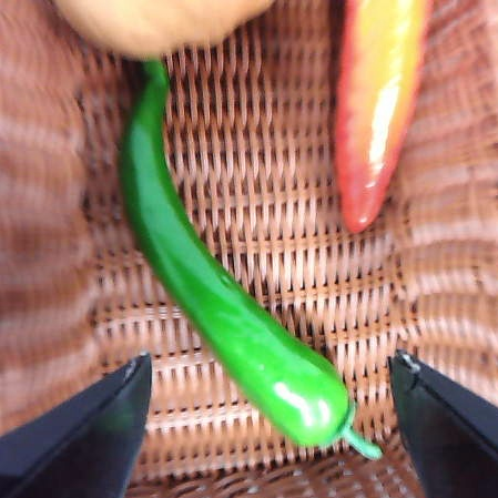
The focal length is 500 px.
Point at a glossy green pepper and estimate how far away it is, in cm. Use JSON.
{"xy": [209, 300], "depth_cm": 18.1}
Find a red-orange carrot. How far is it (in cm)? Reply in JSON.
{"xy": [376, 101], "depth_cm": 20.7}
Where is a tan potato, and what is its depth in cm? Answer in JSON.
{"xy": [153, 17], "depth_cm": 18.3}
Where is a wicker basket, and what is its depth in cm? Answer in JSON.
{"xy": [443, 277], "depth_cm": 21.7}
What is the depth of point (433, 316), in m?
0.22
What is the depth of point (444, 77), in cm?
21.2
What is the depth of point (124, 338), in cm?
20.4
